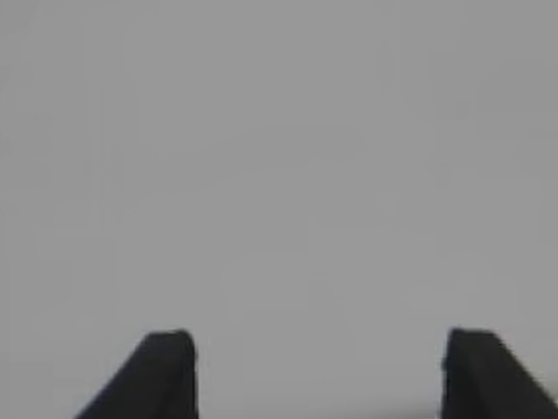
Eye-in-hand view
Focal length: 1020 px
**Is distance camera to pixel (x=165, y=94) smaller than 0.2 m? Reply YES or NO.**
NO

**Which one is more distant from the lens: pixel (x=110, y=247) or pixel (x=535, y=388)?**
I think pixel (x=110, y=247).

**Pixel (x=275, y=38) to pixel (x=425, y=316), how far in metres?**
I'd say 0.185 m.

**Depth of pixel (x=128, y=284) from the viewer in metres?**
Depth: 0.541 m.

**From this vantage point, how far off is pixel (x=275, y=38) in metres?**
About 0.475 m.

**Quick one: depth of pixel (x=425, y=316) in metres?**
Depth: 0.565 m.

